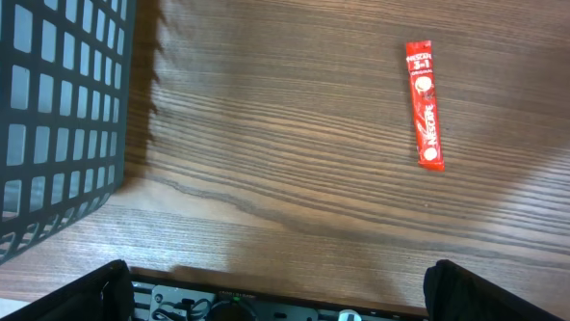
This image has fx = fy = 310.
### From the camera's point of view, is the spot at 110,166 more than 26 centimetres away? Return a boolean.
true

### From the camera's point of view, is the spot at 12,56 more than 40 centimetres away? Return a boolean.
false

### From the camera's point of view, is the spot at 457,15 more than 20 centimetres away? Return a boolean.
true

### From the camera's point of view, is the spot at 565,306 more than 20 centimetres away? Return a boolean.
true

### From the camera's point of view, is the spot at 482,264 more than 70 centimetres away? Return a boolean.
false

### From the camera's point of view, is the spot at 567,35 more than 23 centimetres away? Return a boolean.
true

